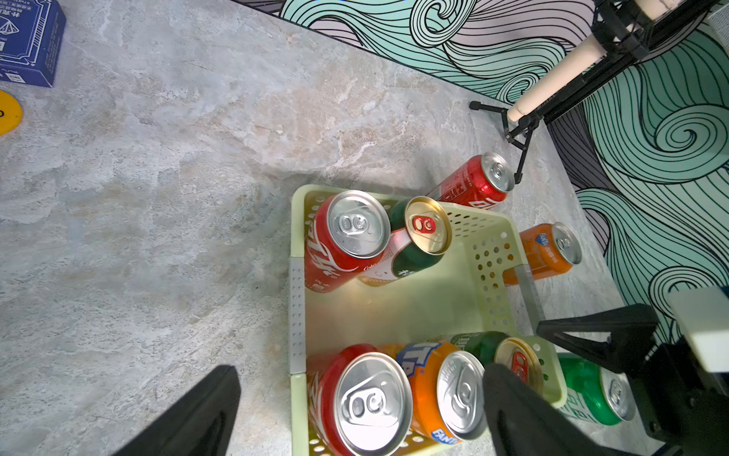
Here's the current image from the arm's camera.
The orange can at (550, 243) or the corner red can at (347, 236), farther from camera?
the orange can

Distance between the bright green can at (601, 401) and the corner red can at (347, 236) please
30.0 cm

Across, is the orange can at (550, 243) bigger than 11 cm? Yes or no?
no

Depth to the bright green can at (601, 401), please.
25.3 cm

